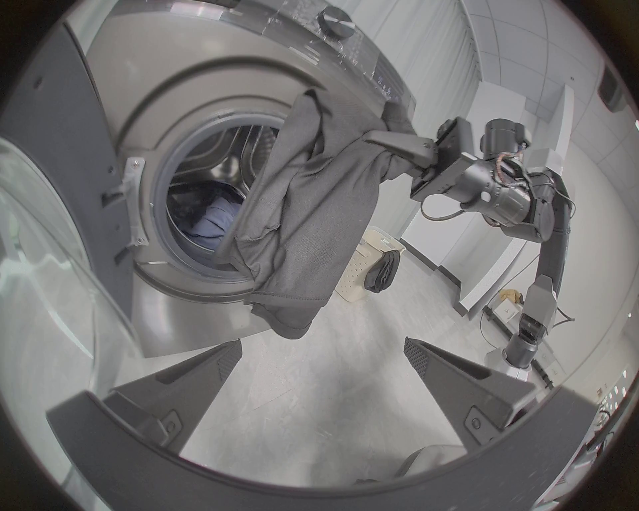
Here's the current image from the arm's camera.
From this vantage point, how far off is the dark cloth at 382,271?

about 75.4 cm

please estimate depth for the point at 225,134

about 38.0 cm

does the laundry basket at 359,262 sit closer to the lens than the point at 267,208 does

no

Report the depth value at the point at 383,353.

about 72.3 cm

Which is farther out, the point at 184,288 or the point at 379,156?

the point at 184,288

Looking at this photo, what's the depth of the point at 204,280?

about 30.4 cm

